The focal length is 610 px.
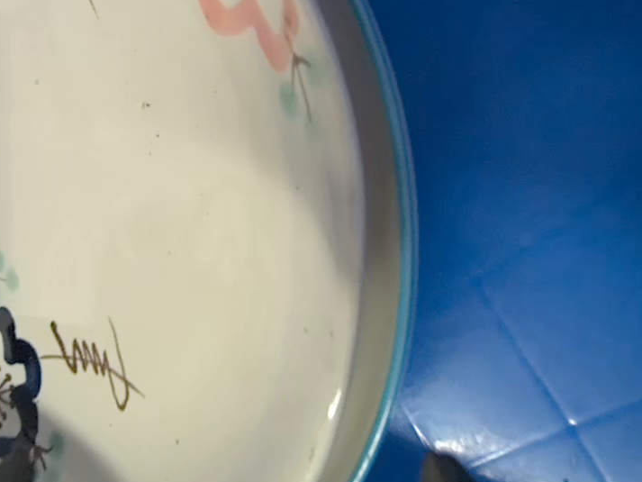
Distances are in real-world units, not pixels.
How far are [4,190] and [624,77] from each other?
0.586 ft

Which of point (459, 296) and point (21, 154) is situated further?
point (21, 154)

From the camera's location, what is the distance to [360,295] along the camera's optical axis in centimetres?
11.6

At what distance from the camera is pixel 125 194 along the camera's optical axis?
0.16 meters

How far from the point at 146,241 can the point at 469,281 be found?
3.26 inches

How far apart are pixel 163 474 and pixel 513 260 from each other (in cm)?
10.3

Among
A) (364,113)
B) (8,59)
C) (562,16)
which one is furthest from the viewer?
(8,59)

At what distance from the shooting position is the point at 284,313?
13.3 centimetres

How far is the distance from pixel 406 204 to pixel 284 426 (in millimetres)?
52

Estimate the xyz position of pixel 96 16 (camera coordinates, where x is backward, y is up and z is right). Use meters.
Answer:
(-0.155, 0.059, -0.063)

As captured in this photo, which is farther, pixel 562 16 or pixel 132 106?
pixel 132 106

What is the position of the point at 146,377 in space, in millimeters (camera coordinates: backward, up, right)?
(-170, -34, -49)

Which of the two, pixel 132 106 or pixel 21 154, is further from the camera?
pixel 21 154

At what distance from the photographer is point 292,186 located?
0.13 meters

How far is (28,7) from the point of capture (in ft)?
0.55

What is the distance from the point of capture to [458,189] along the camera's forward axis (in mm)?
154

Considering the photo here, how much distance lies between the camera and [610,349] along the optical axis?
0.15 meters

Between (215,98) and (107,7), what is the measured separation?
0.04m

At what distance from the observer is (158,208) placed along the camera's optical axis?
0.516ft

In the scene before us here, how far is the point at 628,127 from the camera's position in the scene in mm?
134

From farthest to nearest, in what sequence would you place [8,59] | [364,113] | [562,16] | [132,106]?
[8,59], [132,106], [562,16], [364,113]

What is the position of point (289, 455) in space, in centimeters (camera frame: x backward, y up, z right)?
(-13.3, -4.0, -0.8)

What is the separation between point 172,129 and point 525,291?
0.09 meters
